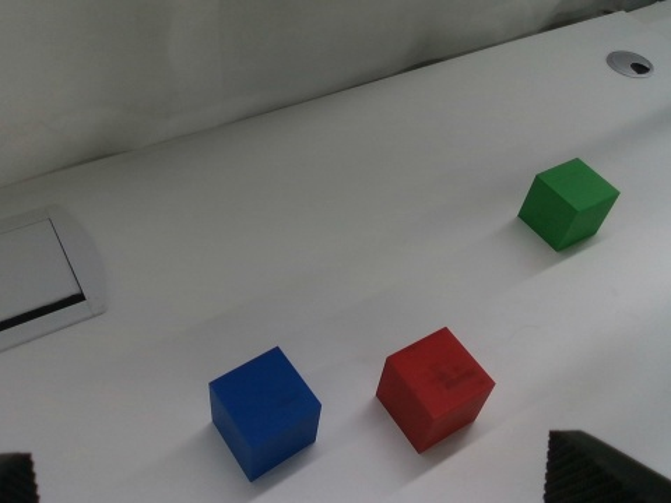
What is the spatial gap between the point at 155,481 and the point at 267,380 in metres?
0.096

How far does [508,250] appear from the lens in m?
0.506

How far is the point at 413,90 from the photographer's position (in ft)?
2.060

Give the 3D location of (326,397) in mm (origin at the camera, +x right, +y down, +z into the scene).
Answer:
(-6, 97, 421)

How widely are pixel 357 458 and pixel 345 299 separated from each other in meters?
0.119

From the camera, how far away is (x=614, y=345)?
0.451m

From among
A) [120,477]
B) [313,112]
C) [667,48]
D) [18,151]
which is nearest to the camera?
[120,477]

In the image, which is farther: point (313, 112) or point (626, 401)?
point (313, 112)

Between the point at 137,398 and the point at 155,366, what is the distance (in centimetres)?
2.5

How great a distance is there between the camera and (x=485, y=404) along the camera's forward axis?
1.385ft

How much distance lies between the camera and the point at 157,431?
1.321 ft

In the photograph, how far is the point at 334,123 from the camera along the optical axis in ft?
1.935

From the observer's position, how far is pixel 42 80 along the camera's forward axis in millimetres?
465

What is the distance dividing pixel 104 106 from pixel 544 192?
35.9 cm

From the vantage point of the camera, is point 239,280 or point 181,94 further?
point 181,94

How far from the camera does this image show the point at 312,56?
0.603m

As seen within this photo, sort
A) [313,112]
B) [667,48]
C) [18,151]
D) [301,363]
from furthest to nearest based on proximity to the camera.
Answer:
[667,48] → [313,112] → [18,151] → [301,363]

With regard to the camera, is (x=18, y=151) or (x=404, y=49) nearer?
(x=18, y=151)

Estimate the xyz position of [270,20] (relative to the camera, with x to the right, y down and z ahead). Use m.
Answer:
(-0.056, -0.200, 0.548)

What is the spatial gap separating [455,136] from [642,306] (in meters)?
0.221

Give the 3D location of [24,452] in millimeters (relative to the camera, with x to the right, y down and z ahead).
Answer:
(-192, 124, 388)

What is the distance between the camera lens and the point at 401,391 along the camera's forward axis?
384mm

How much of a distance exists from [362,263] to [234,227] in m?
0.109
